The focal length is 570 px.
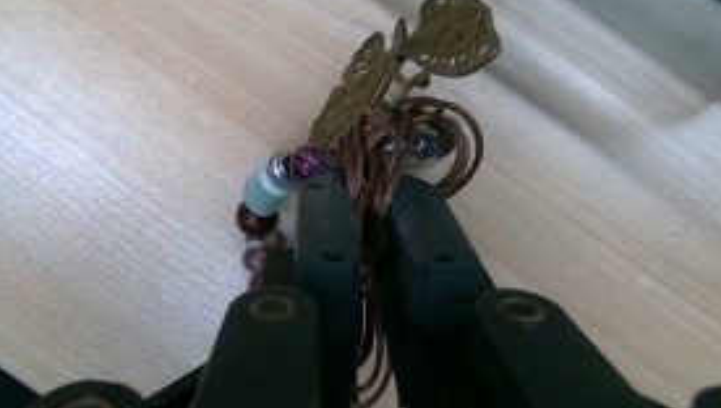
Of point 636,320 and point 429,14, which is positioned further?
point 636,320

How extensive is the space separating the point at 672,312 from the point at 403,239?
0.10 meters

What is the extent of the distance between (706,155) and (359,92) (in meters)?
0.09

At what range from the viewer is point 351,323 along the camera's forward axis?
79 mm

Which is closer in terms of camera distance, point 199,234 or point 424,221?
point 424,221

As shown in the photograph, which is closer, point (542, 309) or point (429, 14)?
point (542, 309)

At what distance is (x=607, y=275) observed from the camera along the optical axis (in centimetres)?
15.3

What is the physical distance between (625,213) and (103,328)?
141 millimetres

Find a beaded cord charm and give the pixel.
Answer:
[414,56]

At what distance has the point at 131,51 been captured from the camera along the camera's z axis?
0.472 feet

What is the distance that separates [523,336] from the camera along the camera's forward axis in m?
0.07

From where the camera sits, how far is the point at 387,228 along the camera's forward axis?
9.8cm

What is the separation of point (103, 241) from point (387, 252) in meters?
0.09

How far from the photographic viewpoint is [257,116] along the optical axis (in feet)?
0.48

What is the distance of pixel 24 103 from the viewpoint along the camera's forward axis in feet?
0.47

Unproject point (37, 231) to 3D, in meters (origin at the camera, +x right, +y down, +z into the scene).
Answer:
(-0.086, 0.007, 0.146)

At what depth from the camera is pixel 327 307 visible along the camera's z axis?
0.08m

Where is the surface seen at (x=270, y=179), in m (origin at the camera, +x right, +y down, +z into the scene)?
(-0.020, -0.005, 0.124)
